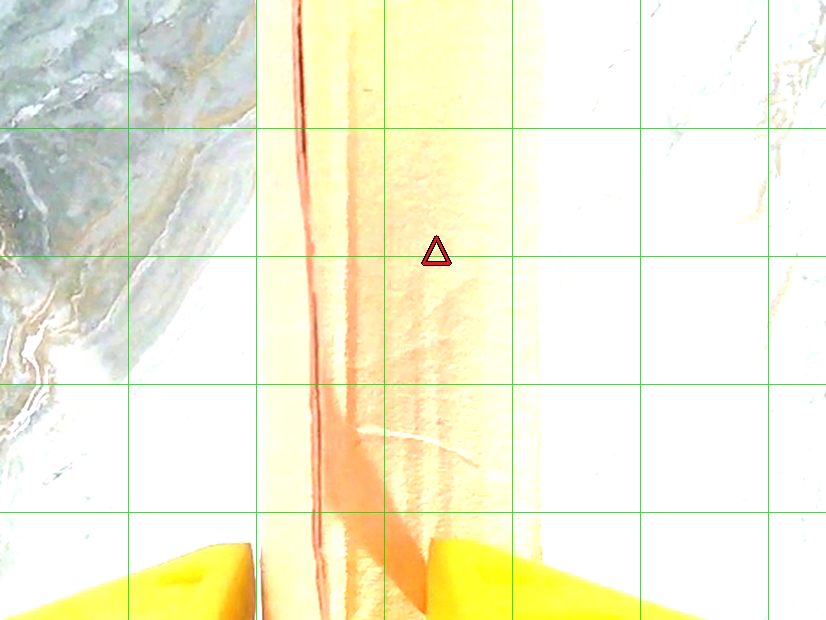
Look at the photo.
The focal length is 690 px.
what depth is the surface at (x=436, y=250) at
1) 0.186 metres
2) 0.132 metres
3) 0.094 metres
3)
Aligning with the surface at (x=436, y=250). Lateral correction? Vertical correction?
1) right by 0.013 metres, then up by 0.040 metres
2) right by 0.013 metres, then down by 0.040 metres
1)
